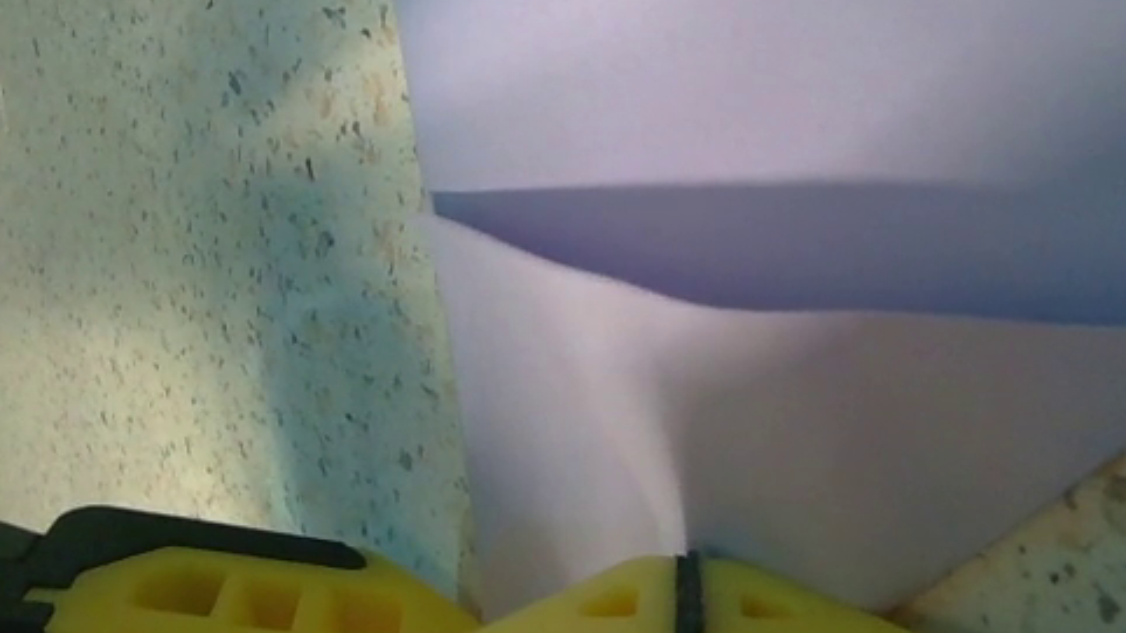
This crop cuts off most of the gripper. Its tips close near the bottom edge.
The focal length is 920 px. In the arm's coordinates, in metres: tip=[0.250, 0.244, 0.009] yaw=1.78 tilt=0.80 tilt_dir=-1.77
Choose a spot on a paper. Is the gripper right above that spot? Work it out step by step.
Paper: at (907, 73)
Going straight down, the gripper lands at: (714, 599)
Gap right in the picture ≈ 0.021 m
Gap up in the picture ≈ 0.053 m
Picture right, in the arm's axes = (cos(yaw), sin(yaw)) = (cos(1.78), sin(1.78)) = (-0.208, 0.978)
Picture up, in the arm's axes = (-sin(yaw), cos(yaw)) = (-0.978, -0.208)
Move = gap right × picture right + gap up × picture up = 0.021 × (-0.208, 0.978) + 0.053 × (-0.978, -0.208) = (-0.056, 0.010) m
Goal = tip + move = (0.250, 0.244) + (-0.056, 0.010) = (0.194, 0.254) m
Distance to move = √((-0.056)² + 0.010²) = 0.057 m
Lined up (within 0.02 m)? 0.057 ≥ 0.02, so no
